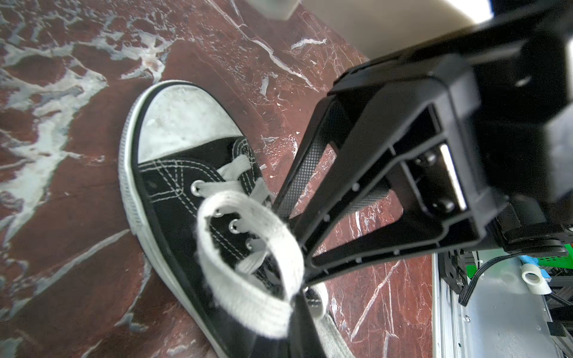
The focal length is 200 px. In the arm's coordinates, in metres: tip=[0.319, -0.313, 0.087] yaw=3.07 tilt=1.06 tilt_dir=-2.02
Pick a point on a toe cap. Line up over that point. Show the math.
Toe cap: at (183, 121)
Where the gripper would land: (285, 291)
Error right in the picture ≈ -0.060 m
Error up in the picture ≈ 0.091 m
Picture right, in the arm's axes = (cos(yaw), sin(yaw)) = (cos(3.07), sin(3.07)) = (-0.997, 0.072)
Picture up, in the arm's axes = (-sin(yaw), cos(yaw)) = (-0.072, -0.997)
Move = error right × picture right + error up × picture up = -0.060 × (-0.997, 0.072) + 0.091 × (-0.072, -0.997) = (0.053, -0.095) m
Goal = tip + move = (0.319, -0.313) + (0.053, -0.095) = (0.372, -0.408) m
Length of the move = √(0.053² + (-0.095)²) = 0.109 m
Already lined up (within 0.02 m)? 0.109 ≥ 0.02, so no
